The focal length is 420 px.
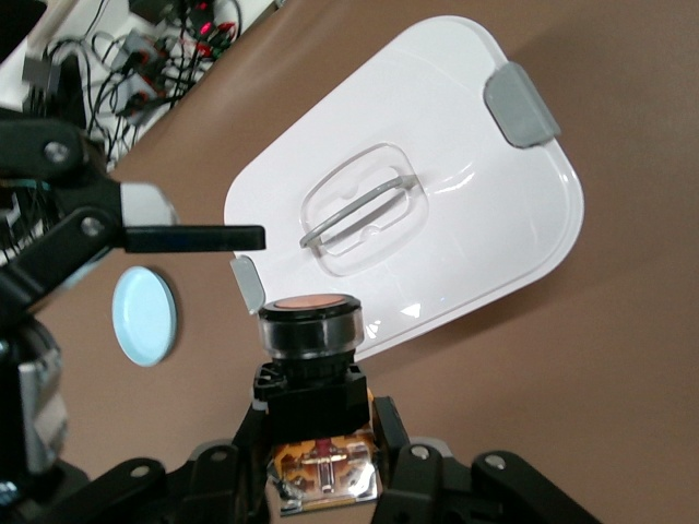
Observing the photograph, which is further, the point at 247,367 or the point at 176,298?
the point at 176,298

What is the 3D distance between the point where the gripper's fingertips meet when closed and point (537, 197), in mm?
231

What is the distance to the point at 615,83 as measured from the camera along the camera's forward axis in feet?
1.347

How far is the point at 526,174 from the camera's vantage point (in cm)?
31.0

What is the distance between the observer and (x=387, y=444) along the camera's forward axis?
123 millimetres

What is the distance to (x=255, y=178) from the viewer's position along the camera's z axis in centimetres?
44.5

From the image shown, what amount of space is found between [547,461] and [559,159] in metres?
0.326

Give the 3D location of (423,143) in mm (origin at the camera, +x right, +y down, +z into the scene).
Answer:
(59, -100, 351)

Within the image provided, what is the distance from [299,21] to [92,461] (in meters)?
0.979

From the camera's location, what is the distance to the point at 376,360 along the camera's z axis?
1.804ft

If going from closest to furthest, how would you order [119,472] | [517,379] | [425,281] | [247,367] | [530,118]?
[119,472] < [530,118] < [425,281] < [517,379] < [247,367]

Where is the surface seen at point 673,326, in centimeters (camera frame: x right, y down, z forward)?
(30.0, 5.9, 39.1)

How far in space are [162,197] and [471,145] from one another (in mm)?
250

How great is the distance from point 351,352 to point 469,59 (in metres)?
0.285

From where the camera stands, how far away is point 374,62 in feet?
1.223

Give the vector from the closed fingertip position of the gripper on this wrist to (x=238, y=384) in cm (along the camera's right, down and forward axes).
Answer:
(-17.3, 13.6, 51.8)

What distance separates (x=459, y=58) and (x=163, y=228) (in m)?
0.283

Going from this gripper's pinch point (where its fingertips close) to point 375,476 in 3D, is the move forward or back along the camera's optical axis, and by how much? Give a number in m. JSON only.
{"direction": "back", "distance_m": 0.026}

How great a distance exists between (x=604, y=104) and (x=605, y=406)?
0.991 feet

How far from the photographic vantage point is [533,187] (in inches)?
12.13

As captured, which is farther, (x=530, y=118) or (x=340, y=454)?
(x=530, y=118)

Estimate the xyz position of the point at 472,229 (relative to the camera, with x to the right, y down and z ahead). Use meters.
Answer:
(0.094, -0.027, 0.332)

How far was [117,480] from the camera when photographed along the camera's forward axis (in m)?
0.103

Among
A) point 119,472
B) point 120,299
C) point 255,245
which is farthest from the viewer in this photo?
point 120,299

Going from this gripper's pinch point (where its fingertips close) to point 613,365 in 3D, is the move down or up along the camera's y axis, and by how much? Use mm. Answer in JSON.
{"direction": "down", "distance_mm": 41}

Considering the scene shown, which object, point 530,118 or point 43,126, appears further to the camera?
point 530,118

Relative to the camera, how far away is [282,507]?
0.134 meters
